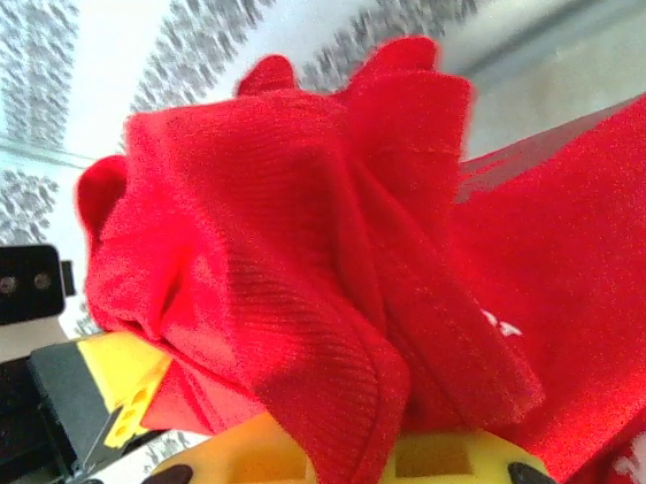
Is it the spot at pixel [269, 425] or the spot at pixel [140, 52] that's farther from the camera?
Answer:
spot at pixel [140, 52]
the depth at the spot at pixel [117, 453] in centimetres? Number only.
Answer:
22.2
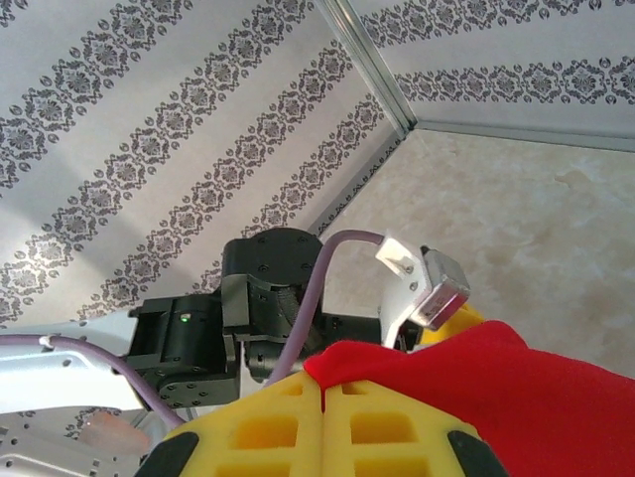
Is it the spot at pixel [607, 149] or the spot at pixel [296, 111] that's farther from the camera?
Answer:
spot at pixel [296, 111]
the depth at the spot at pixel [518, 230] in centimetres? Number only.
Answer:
52.7
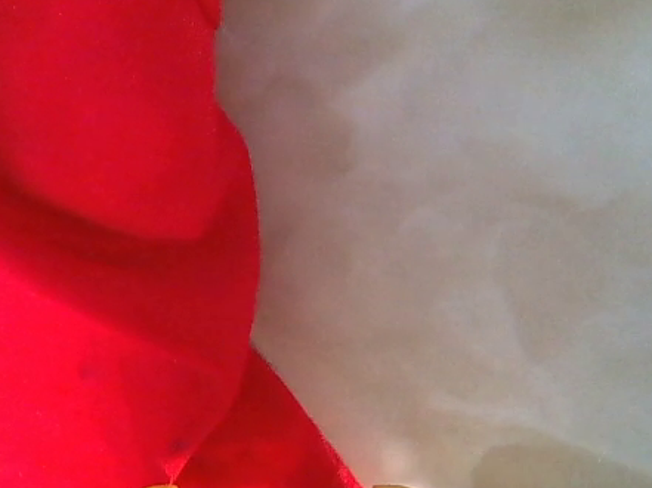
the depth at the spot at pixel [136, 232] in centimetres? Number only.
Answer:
8.8
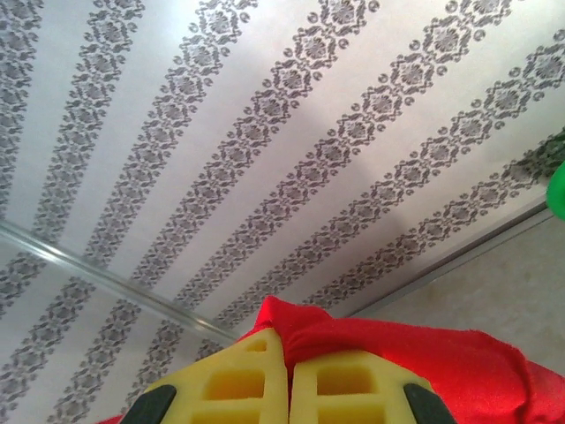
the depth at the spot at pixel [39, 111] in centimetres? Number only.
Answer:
65.3
